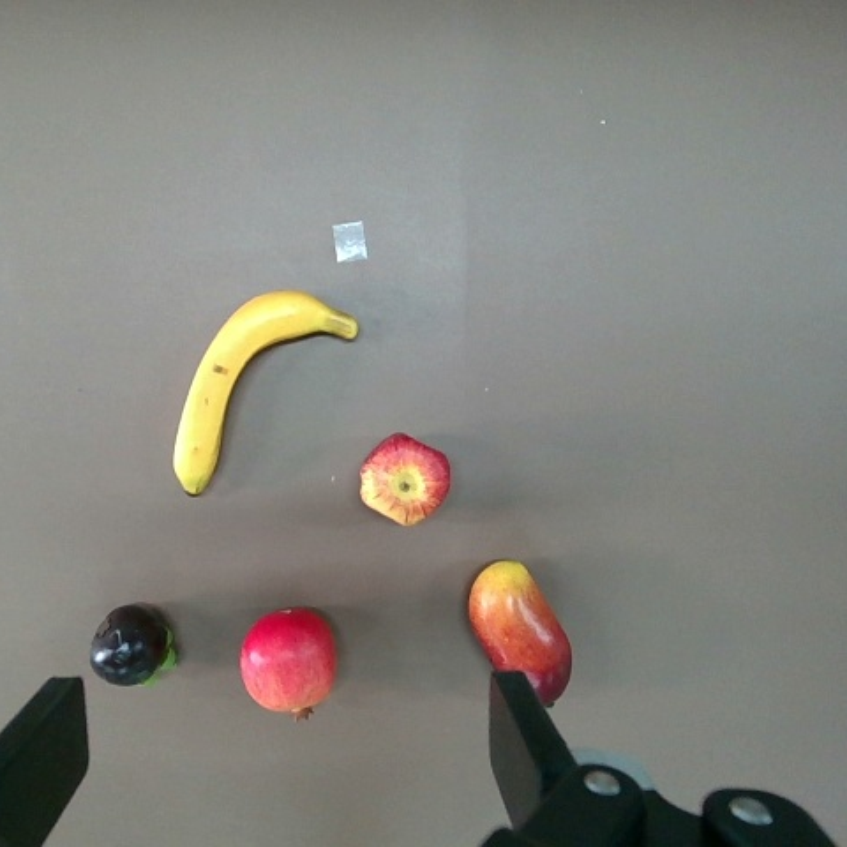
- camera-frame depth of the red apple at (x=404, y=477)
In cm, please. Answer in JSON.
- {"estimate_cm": 50.2}
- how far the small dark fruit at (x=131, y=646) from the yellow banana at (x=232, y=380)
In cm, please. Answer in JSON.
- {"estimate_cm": 22.3}
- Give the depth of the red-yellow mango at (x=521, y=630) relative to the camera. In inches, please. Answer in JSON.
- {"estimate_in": 20.5}
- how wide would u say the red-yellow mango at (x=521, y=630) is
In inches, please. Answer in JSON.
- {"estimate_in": 2.4}
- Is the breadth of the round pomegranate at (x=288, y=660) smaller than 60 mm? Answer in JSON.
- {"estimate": false}
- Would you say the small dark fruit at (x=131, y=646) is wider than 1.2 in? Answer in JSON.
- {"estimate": true}
